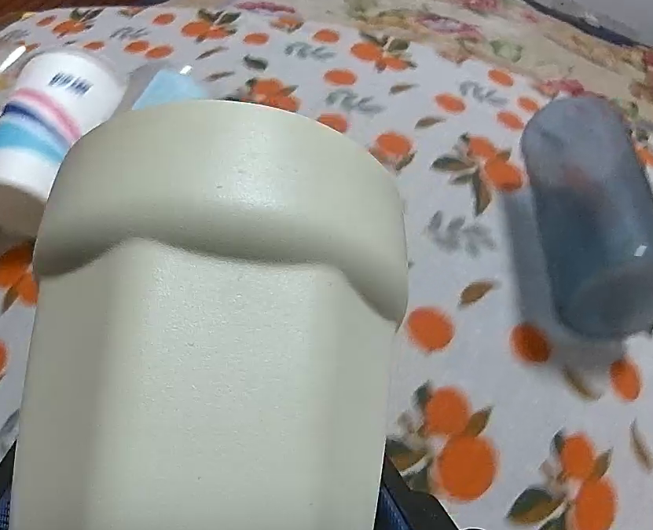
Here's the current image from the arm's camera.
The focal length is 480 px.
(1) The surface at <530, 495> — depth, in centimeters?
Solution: 16.3cm
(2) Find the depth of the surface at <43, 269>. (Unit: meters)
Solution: 0.082m
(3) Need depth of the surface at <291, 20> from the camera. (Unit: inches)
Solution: 14.2in
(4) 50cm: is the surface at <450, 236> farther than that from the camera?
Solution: no
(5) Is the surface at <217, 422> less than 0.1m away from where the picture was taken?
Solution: yes
